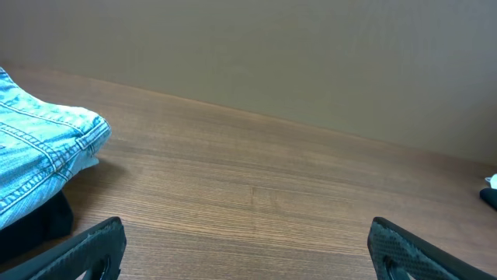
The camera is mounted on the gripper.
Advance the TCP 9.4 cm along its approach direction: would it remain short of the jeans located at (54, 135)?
yes
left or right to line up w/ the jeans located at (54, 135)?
left
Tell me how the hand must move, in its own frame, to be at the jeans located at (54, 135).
20.1 cm to the left, then 3.7 cm down, then 16.3 cm forward
